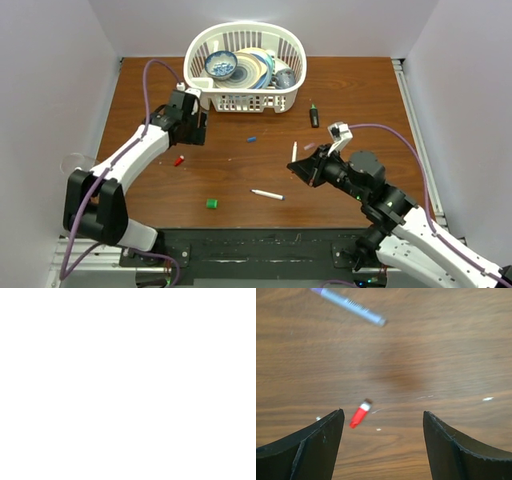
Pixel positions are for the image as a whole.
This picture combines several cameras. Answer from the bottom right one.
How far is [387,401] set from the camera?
243 millimetres

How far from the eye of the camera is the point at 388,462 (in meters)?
0.265

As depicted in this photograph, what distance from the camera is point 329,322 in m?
0.229

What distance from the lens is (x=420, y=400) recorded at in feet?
0.777

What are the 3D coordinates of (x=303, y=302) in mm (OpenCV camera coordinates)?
(-100, -102, 228)

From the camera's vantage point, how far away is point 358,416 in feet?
0.791

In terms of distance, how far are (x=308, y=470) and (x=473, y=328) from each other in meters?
0.216

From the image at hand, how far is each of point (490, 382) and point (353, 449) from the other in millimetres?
211

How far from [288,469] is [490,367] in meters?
0.229

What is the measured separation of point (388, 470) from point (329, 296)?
24.9 cm

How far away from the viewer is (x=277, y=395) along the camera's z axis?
26.3 cm

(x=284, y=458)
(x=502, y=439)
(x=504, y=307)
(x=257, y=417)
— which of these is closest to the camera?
(x=284, y=458)

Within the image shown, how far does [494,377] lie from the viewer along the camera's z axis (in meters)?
0.218

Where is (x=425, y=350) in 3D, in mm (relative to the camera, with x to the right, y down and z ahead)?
(52, -42, 222)

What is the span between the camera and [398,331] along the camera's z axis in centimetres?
22.1

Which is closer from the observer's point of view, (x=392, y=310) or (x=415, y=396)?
(x=392, y=310)

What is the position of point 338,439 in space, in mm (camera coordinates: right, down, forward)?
(-34, 41, 134)

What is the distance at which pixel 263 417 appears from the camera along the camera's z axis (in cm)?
27.4

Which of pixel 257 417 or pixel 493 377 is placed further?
pixel 257 417

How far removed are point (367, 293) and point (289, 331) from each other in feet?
0.374

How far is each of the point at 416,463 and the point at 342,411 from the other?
0.545 ft

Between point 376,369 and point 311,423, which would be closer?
point 376,369

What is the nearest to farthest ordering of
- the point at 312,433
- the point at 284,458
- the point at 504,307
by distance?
1. the point at 284,458
2. the point at 312,433
3. the point at 504,307
